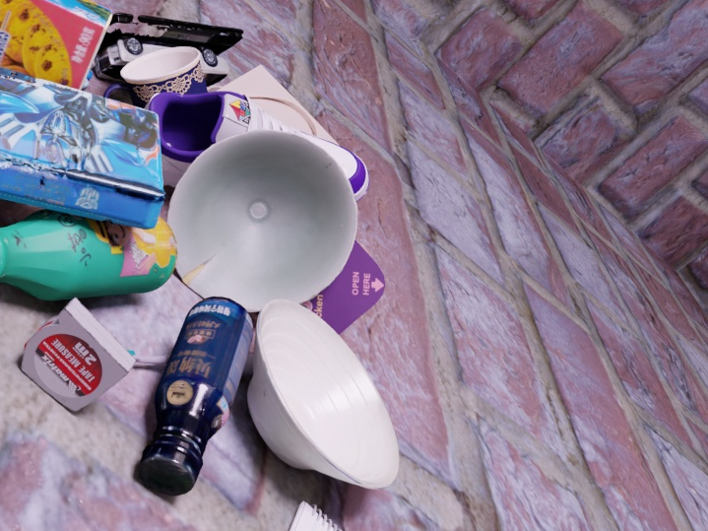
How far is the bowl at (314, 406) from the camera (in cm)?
75.2
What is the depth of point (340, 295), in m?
0.857
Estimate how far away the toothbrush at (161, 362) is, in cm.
74.0
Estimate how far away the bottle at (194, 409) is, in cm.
65.8
